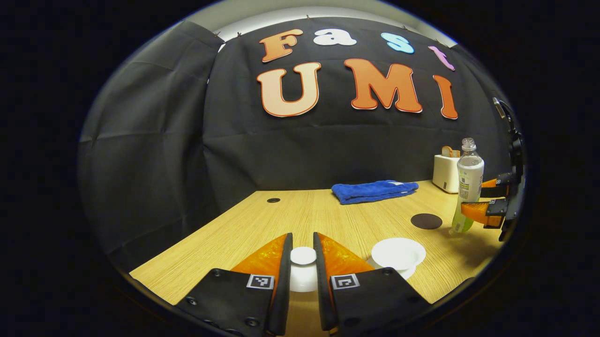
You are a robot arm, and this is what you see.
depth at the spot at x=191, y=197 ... 506mm
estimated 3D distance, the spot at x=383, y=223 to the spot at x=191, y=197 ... 703mm
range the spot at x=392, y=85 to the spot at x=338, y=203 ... 643mm
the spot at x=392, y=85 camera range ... 477mm
